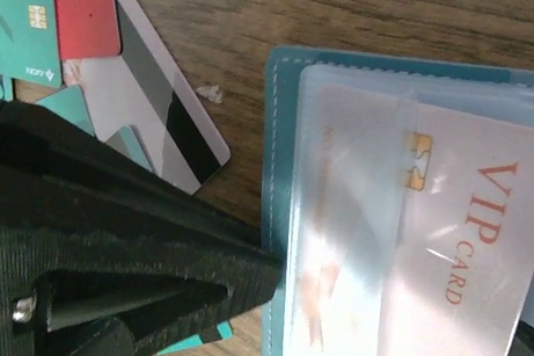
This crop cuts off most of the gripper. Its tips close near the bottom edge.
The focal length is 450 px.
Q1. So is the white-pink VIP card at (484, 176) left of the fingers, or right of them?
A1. Right

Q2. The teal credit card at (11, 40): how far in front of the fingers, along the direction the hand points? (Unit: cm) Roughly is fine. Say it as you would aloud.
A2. Twelve centimetres

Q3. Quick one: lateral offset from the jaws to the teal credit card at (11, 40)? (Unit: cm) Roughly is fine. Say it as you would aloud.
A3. Left: thirteen centimetres

